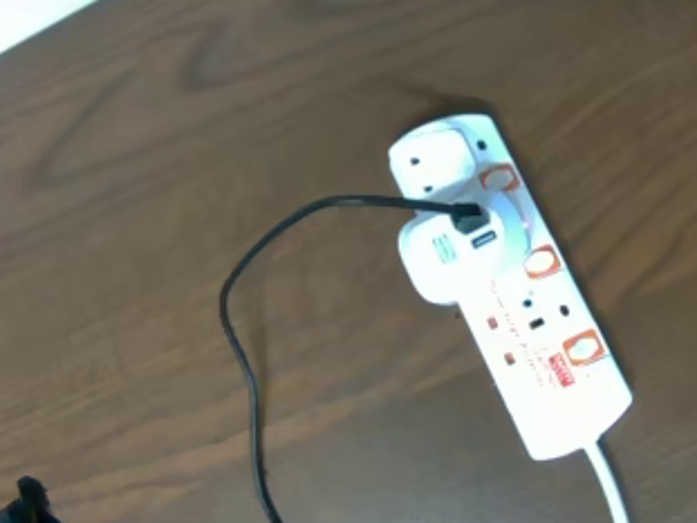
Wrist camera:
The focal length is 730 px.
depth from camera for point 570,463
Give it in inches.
roughly 16.2 inches
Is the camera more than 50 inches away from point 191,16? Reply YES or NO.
NO
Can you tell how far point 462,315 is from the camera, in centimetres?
roughly 44.1 centimetres
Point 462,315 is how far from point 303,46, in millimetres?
roughly 212 millimetres
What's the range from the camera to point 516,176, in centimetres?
roughly 42.5 centimetres
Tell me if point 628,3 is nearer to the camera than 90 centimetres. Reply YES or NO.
YES
